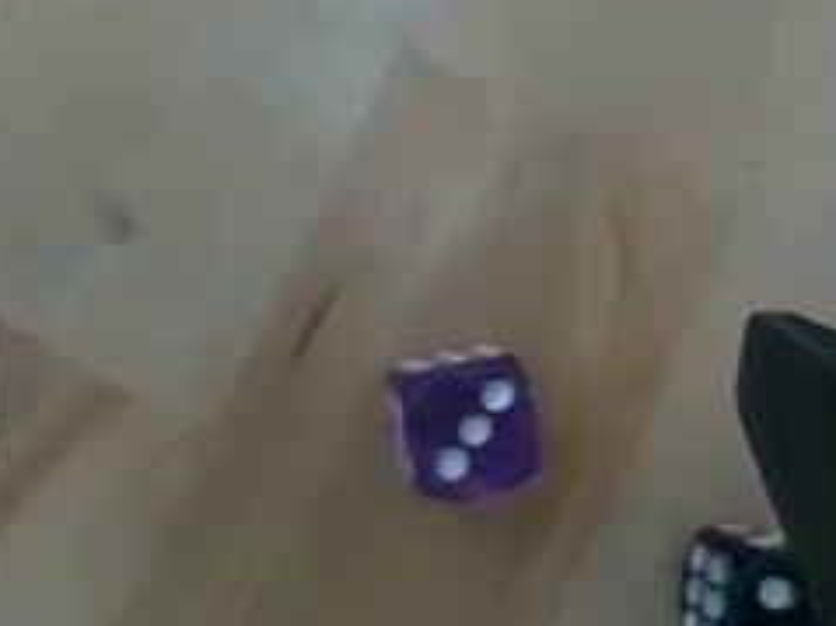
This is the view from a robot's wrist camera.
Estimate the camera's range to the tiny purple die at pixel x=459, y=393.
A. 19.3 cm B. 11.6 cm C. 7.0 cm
B.
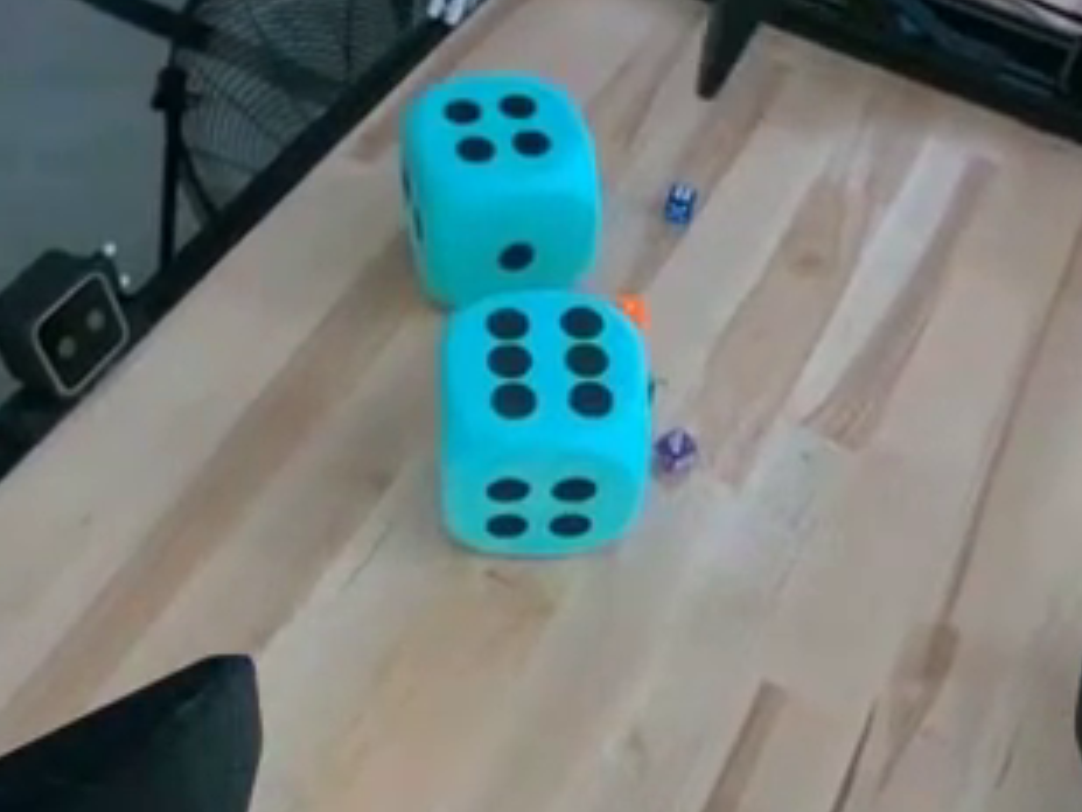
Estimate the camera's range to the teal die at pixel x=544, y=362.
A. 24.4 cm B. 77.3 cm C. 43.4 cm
C.
